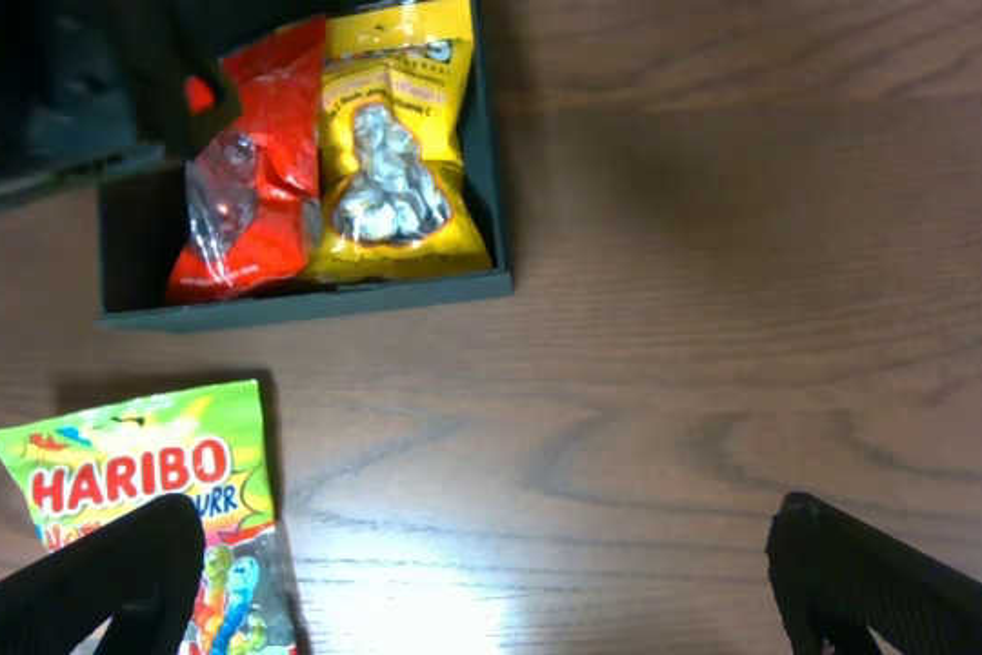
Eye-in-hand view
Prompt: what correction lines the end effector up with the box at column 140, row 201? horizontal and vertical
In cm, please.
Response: left: 18.4 cm, up: 0.1 cm

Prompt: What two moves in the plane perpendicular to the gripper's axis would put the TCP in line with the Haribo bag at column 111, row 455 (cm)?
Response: left: 20.1 cm, down: 12.6 cm

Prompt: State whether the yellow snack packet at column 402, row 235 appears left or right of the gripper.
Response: left

